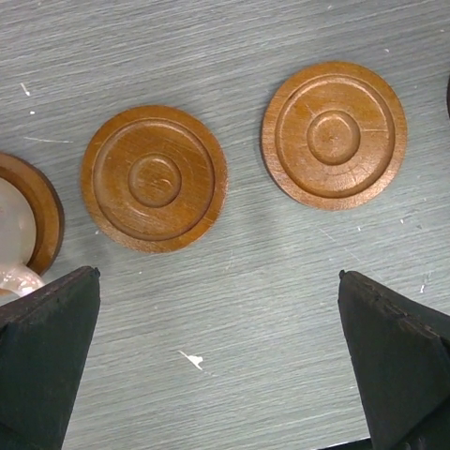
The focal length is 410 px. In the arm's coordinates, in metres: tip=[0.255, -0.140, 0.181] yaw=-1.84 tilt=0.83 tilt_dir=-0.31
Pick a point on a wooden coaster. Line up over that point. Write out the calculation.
Wooden coaster: at (154, 168)
Where the gripper would land: (213, 240)
Offset right in the picture ~ -0.044 m
Offset up in the picture ~ 0.055 m
Picture right, in the arm's axes = (cos(yaw), sin(yaw)) = (cos(-1.84), sin(-1.84)) = (-0.266, -0.964)
Picture up, in the arm's axes = (-sin(yaw), cos(yaw)) = (0.964, -0.266)
Move = offset right * picture right + offset up * picture up = -0.044 * (-0.266, -0.964) + 0.055 * (0.964, -0.266) = (0.065, 0.028) m
Target = tip + move = (0.255, -0.140) + (0.065, 0.028) = (0.320, -0.112) m
Length of the move = sqrt(0.065**2 + 0.028**2) = 0.071 m
Lined up already (within 0.02 m)? 0.071 >= 0.02, so no
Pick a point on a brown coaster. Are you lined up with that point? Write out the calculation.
Brown coaster: at (334, 133)
Where the gripper would land: (213, 240)
Offset right in the picture ~ 0.092 m
Offset up in the picture ~ 0.081 m
Picture right, in the arm's axes = (cos(yaw), sin(yaw)) = (cos(-1.84), sin(-1.84)) = (-0.266, -0.964)
Picture up, in the arm's axes = (-sin(yaw), cos(yaw)) = (0.964, -0.266)
Move = offset right * picture right + offset up * picture up = 0.092 * (-0.266, -0.964) + 0.081 * (0.964, -0.266) = (0.054, -0.110) m
Target = tip + move = (0.255, -0.140) + (0.054, -0.110) = (0.309, -0.250) m
Length of the move = sqrt(0.054**2 + (-0.110)**2) = 0.123 m
Lined up (within 0.02 m)? 0.123 >= 0.02, so no
